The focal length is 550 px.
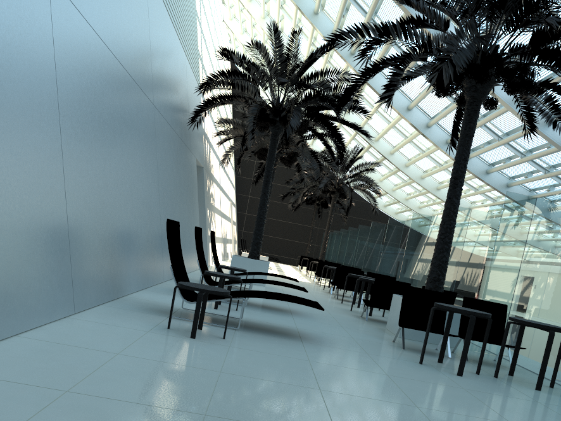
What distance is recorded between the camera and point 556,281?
25.3 ft

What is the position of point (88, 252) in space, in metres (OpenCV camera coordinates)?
(-2.15, 0.47, 6.26)

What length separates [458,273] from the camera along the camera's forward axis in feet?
38.3

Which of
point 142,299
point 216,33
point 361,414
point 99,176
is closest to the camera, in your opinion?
point 361,414

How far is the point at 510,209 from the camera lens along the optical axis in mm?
8971

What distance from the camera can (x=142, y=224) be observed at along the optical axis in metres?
9.13

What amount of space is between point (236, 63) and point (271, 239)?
2628 cm

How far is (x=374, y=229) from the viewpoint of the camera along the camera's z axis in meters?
20.3

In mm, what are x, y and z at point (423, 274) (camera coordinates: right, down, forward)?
(3699, 1637, 14176)

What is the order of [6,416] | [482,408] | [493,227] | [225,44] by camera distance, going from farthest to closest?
[225,44]
[493,227]
[482,408]
[6,416]

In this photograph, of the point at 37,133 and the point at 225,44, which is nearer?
the point at 37,133

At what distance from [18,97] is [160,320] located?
2.66m

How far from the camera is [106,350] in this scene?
4.33 m

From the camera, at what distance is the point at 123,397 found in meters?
3.23

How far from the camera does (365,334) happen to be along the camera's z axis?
330 inches

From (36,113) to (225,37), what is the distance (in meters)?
32.1

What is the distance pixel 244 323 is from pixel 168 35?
8.11 metres

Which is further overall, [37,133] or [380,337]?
[380,337]

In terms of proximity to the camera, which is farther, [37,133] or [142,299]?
[142,299]

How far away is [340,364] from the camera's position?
556 centimetres

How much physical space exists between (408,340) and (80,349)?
583 cm

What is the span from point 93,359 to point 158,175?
7104 millimetres

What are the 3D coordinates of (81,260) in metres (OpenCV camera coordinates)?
(-2.14, 0.54, 6.00)
